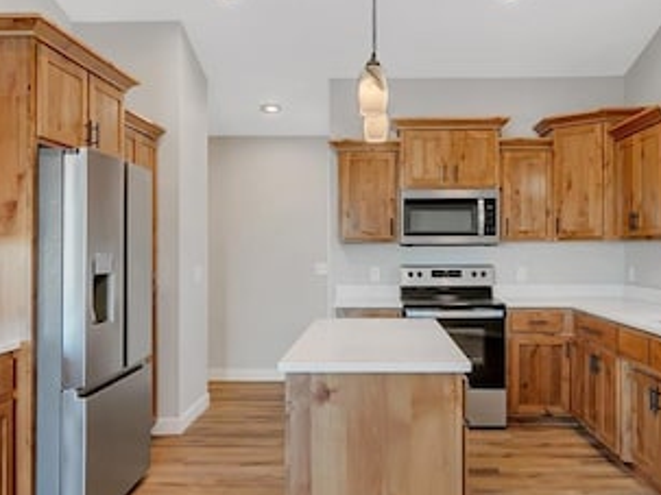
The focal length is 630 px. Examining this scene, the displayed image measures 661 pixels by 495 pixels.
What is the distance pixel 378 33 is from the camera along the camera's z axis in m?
4.80

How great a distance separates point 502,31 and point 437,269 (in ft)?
6.35

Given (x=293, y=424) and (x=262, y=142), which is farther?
(x=262, y=142)

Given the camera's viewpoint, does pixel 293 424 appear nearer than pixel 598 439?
Yes

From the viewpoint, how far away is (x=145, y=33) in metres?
4.64

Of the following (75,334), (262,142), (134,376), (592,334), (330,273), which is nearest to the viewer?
(75,334)

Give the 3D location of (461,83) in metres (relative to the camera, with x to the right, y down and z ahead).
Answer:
(1.14, -1.40, 5.32)

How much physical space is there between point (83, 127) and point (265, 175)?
123 inches

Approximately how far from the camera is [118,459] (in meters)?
3.29

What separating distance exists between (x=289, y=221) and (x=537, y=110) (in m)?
2.63

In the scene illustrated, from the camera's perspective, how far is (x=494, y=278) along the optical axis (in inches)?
204

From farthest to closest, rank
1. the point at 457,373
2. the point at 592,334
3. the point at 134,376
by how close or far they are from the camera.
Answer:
the point at 592,334, the point at 134,376, the point at 457,373

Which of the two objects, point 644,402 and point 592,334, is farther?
point 592,334

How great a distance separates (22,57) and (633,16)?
400 cm

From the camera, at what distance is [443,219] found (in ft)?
16.2

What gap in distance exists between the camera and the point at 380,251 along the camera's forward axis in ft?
17.4

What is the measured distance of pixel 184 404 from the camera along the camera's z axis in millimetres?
4723

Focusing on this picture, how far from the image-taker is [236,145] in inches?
253

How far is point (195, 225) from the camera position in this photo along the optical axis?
197 inches

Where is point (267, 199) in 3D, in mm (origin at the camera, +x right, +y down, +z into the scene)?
(-612, -486, 6419)

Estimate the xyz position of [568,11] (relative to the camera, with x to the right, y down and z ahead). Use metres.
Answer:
(1.74, -1.71, 4.45)

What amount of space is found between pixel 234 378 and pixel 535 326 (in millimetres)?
3161

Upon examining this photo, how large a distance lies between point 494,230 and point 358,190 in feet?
3.73
